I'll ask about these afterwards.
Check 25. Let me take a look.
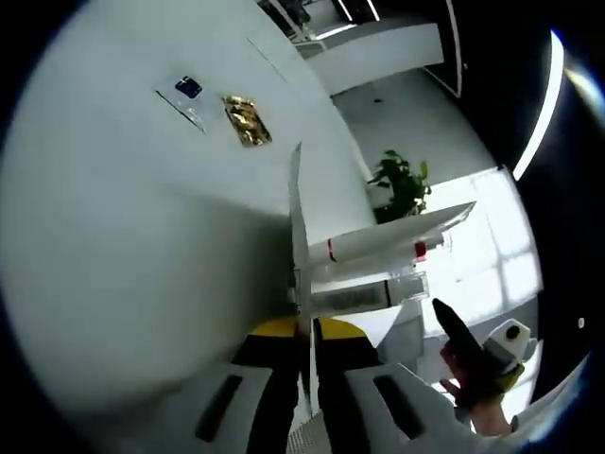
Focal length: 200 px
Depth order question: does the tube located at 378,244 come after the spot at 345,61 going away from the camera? No.
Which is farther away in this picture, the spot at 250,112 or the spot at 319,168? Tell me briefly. The spot at 319,168 is the farther one.
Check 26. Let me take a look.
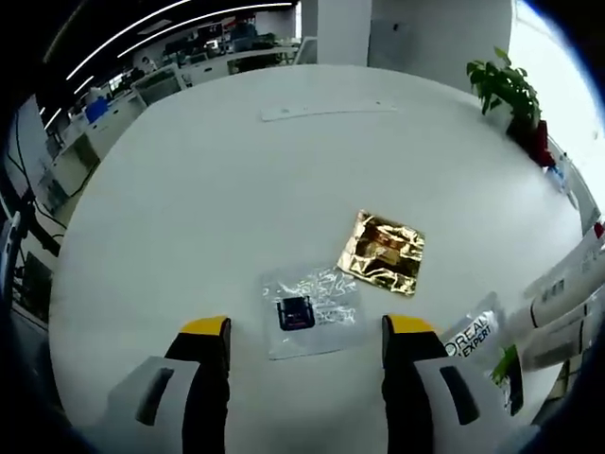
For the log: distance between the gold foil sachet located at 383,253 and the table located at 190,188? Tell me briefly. Best guess: 0.20 metres.
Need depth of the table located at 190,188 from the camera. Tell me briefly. Roughly 0.19 metres.
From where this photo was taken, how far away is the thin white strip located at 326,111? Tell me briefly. I'd say 0.30 metres.
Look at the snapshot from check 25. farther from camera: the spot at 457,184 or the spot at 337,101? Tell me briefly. Looks like the spot at 337,101.
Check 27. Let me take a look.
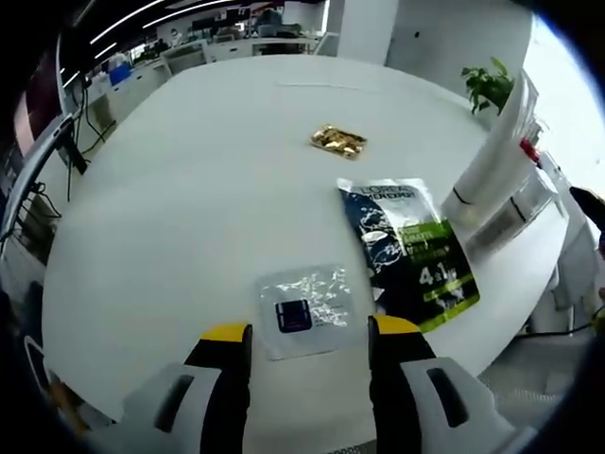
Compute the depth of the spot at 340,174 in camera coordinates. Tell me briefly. Maybe 0.21 metres.
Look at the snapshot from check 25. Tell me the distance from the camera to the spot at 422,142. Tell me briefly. Close to 2.29 metres.
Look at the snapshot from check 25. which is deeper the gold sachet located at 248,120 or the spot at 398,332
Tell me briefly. the spot at 398,332
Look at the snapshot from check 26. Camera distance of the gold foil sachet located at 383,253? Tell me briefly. Roughly 0.15 metres.
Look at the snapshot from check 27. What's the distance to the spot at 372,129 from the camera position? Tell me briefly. Maybe 0.28 metres.
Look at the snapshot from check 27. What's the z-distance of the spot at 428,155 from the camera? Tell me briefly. Close to 0.26 metres.
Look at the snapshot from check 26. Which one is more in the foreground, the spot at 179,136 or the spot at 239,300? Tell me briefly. The spot at 239,300 is nearer.
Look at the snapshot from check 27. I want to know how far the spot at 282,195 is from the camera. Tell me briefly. The depth is 0.19 metres.
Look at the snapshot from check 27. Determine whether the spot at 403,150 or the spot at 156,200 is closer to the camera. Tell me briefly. The spot at 156,200 sits closer.
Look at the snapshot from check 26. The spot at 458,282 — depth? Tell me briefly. Maybe 0.13 metres.
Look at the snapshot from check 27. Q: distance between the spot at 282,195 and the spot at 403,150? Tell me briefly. roughly 0.20 metres
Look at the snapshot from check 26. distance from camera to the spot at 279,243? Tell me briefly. 0.15 metres from the camera.
